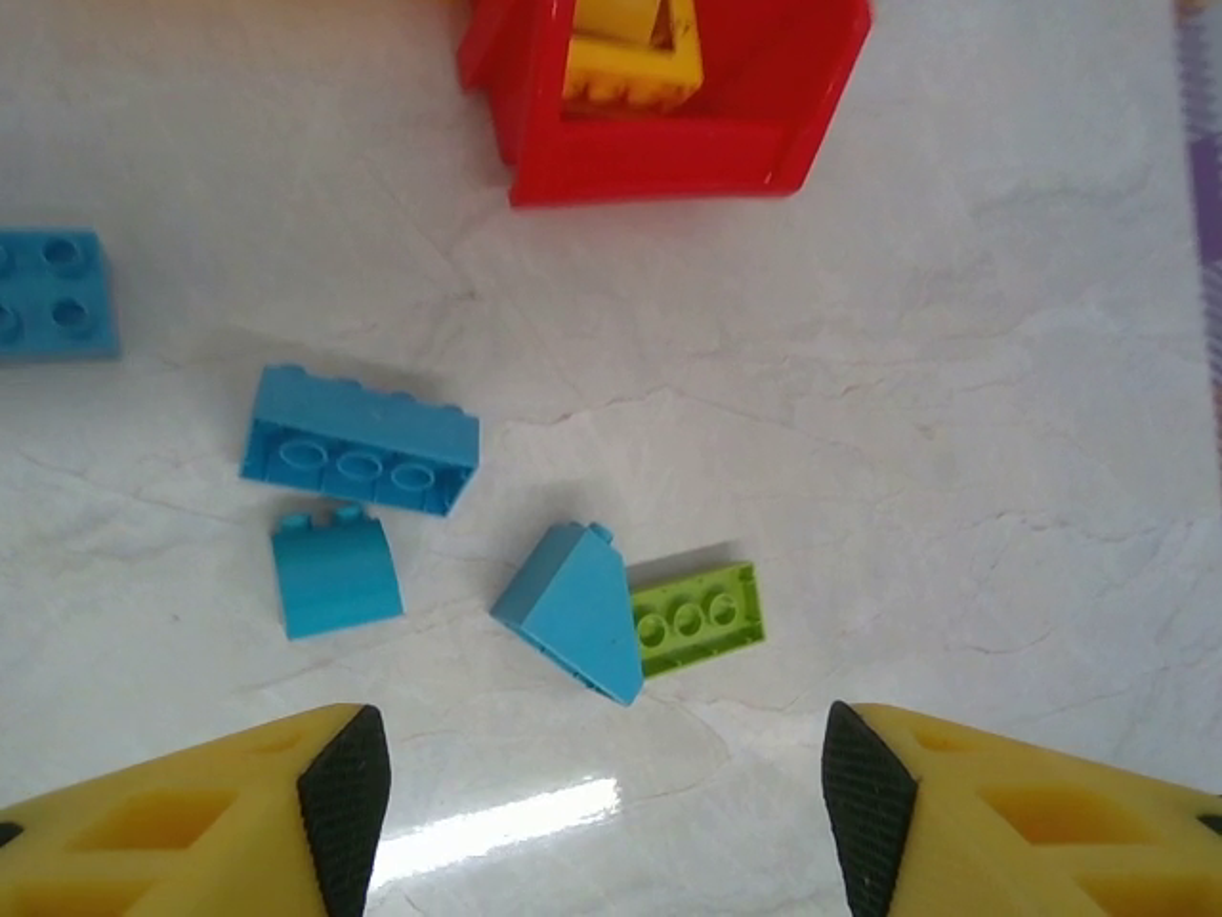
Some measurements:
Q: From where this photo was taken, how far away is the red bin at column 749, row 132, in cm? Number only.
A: 26.1
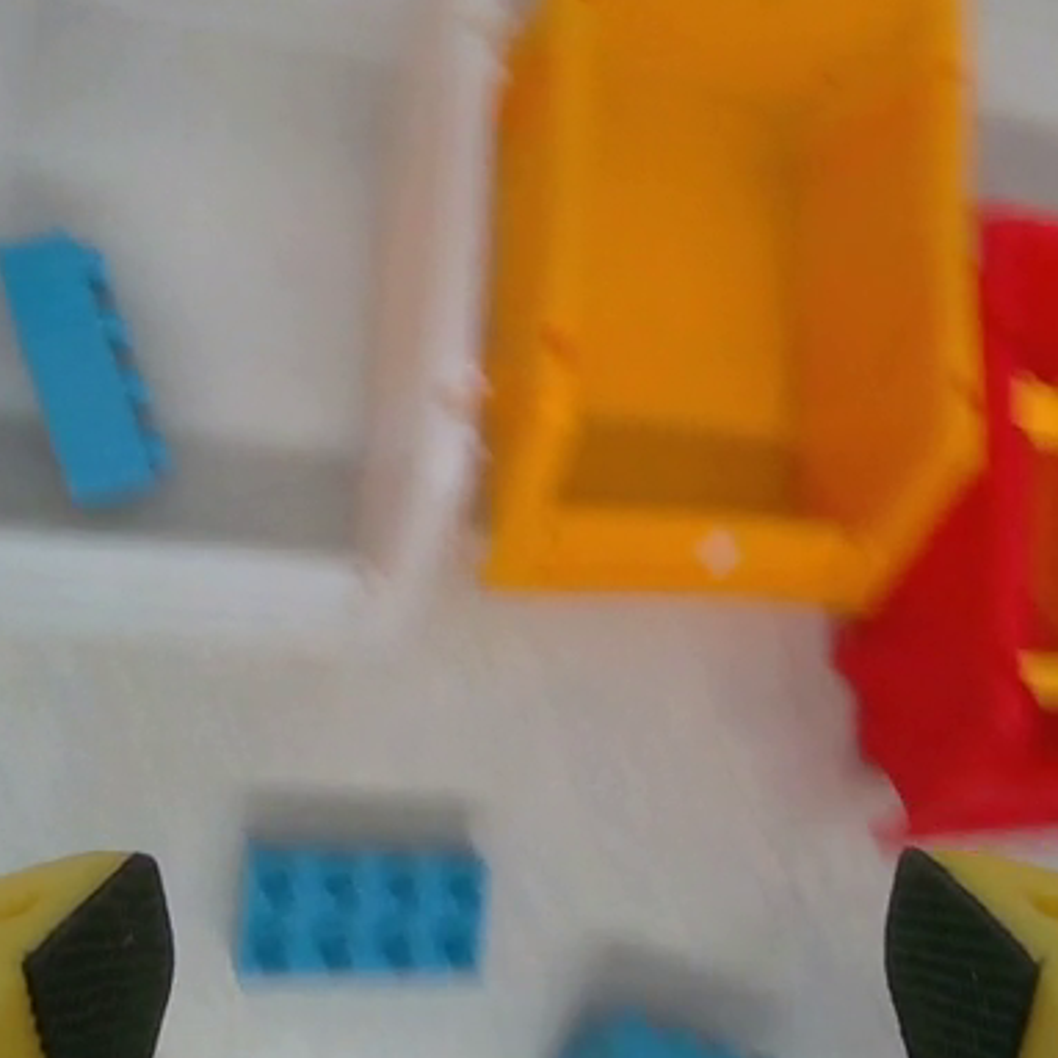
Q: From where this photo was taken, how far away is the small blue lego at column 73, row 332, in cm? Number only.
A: 25.8
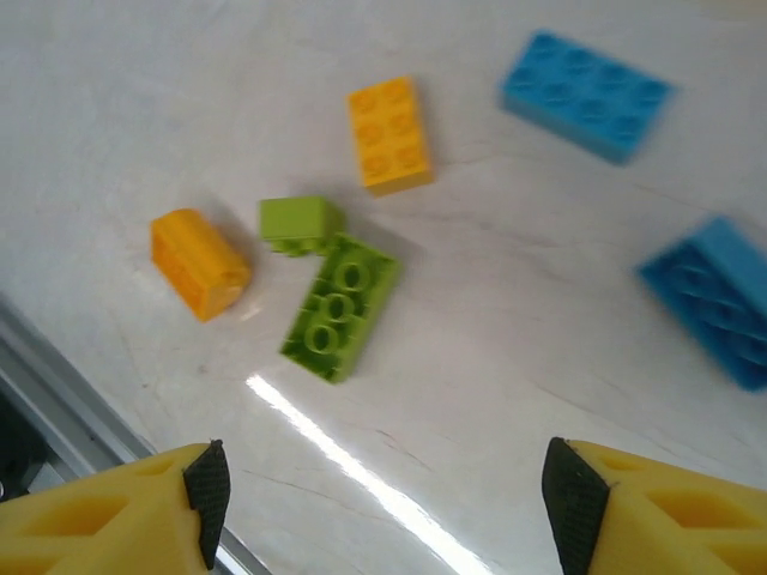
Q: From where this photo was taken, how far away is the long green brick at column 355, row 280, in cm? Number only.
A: 21.6
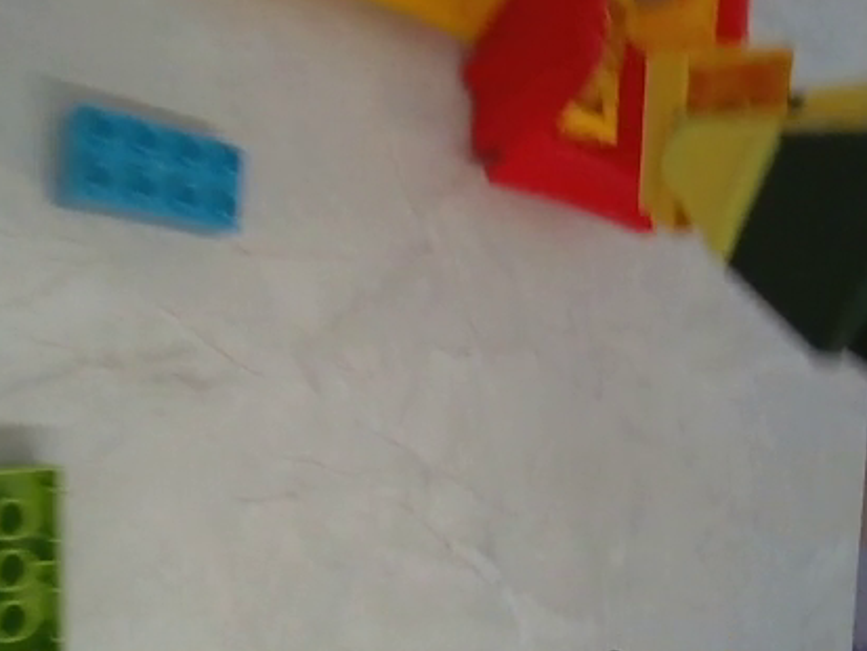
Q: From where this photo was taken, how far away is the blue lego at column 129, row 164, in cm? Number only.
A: 28.0
